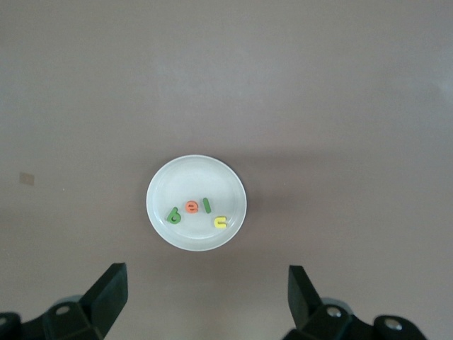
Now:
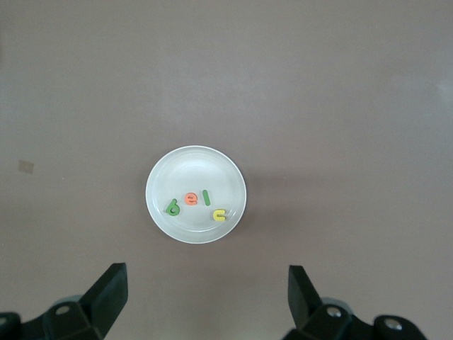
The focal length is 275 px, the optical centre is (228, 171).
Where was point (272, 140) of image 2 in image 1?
[272, 147]
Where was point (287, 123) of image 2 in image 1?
[286, 129]
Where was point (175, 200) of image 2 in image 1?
[175, 209]
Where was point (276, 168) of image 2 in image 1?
[276, 174]
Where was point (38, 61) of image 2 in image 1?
[32, 73]
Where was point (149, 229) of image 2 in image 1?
[151, 236]
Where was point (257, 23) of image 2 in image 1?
[254, 27]
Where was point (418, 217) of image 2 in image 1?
[419, 219]
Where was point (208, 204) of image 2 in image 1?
[209, 211]
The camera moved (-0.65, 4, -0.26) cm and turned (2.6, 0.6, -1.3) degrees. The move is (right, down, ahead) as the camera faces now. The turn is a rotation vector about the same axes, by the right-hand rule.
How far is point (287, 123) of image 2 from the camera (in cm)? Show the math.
Match in image 1: (286, 129)
Lens distortion: small
Without the rotation = (286, 129) rotated by (-2.6, -0.6, 1.3) degrees = (283, 143)
Parallax in y = 143 - 123 = 20 px
Pixels from centre = 143 - 171 = -28 px
Depth = (focal length · move down - pixels from centre · move ahead) / parallax = (275 · 4 - (-28) · (-0.26)) / 20 = (1100 - 7.28) / 20 = 1092.72 / 20 = 54.6 cm
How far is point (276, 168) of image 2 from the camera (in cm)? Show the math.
Match in image 1: (276, 174)
Lens distortion: small
Without the rotation = (276, 174) rotated by (-2.6, -0.6, 1.3) degrees = (273, 188)
Parallax in y = 188 - 168 = 20 px
Pixels from centre = 188 - 171 = 17 px
Depth = (focal length · move down - pixels from centre · move ahead) / parallax = (275 · 4 - 17 · (-0.26)) / 20 = (1100 - (-4.42)) / 20 = 1104.42 / 20 = 55.2 cm
